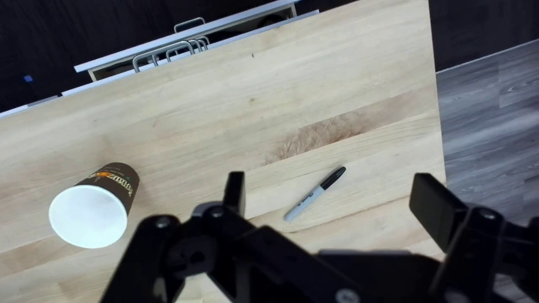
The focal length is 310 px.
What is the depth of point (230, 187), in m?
0.137
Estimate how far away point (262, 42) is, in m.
0.439
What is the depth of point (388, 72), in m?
0.476
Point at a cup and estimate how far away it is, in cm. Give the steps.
Location: (89, 217)
Opposite edges: (82, 180), (118, 239)
Span in the image = sqrt((118 - 82)^2 + (239 - 180)^2) = 69 px
Actual span ≈ 8.7 cm
Depth = focal length * actual span / span in the image = 310 * 8.7 / 69 = 39.1 cm
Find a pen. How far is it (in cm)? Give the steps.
Location: (314, 195)
Opposite edges: (285, 220), (344, 166)
Span in the image = sqrt((344 - 285)^2 + (220 - 166)^2) = 80 px
Actual span ≈ 13.7 cm
Depth = focal length * actual span / span in the image = 310 * 13.7 / 80 = 53.1 cm
